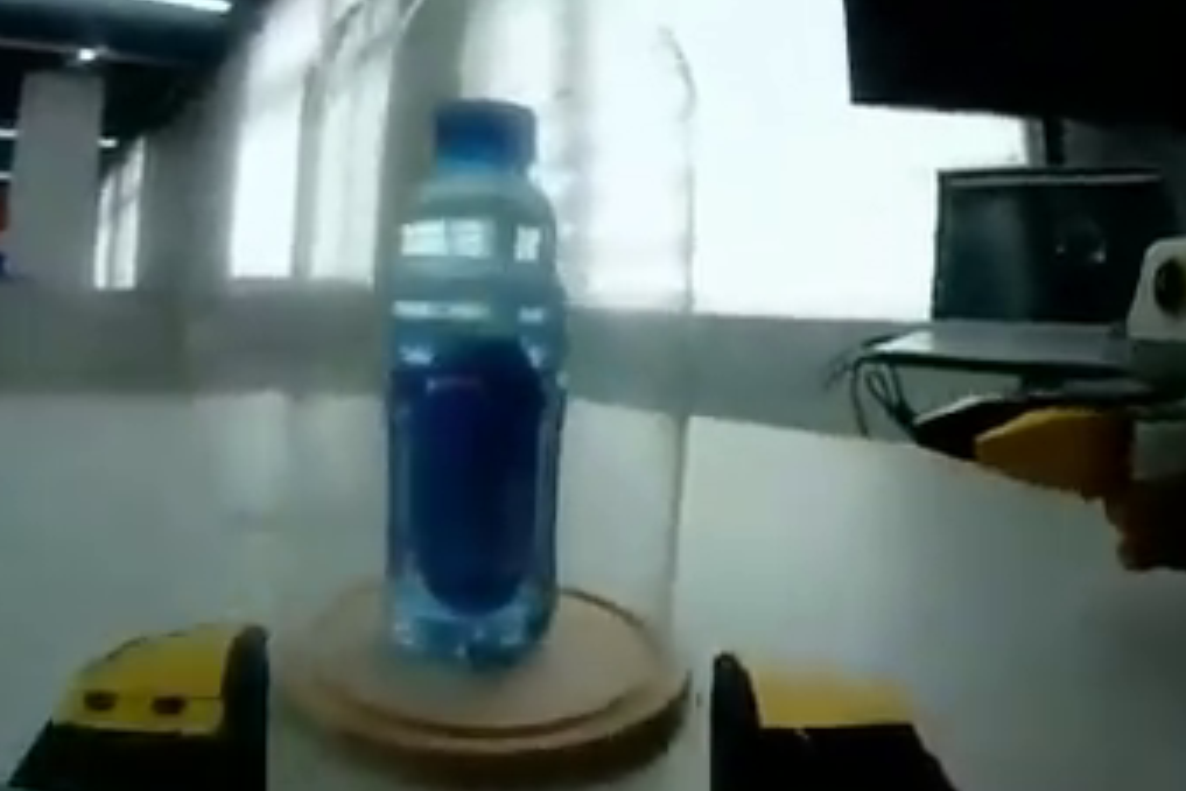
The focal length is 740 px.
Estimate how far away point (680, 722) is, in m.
0.249
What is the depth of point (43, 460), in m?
0.590
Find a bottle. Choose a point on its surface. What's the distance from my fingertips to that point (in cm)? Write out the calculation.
Where the fingertips would meet: pixel (506, 621), depth ≈ 12.4 cm
Bottle: pixel (481, 341), depth ≈ 25.7 cm
Ahead = object depth - fingertip depth = 25.7 - 12.4 = 13.3 cm
Right of the fingertips ≈ -1.1 cm
Down from the fingertips ≈ -4.8 cm
Distance = √(ahead² + right² + down²) = √(13.3² + (-1.1)² + (-4.8)²) = 14.2 cm
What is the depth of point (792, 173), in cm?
143.6
